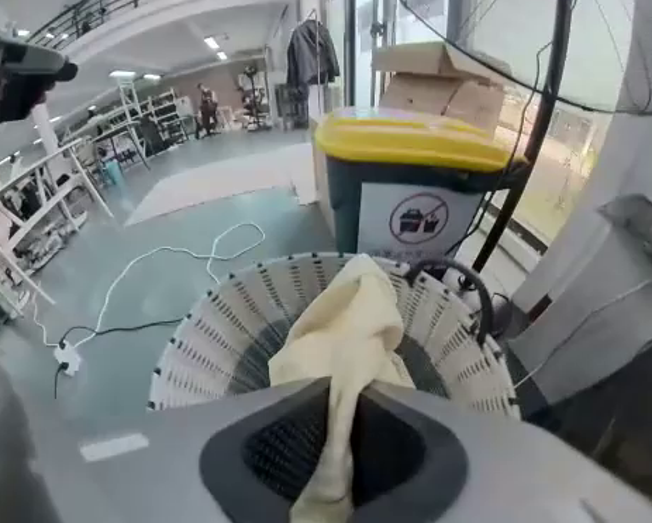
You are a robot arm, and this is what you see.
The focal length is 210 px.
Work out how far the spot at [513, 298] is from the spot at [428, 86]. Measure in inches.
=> Close to 35.5 in.
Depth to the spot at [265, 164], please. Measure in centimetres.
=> 186.6 cm or so.
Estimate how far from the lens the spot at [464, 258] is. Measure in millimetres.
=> The camera is 848 mm from the spot at [464, 258].
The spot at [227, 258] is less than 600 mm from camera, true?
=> no
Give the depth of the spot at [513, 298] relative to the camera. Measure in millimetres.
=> It's 667 mm away.
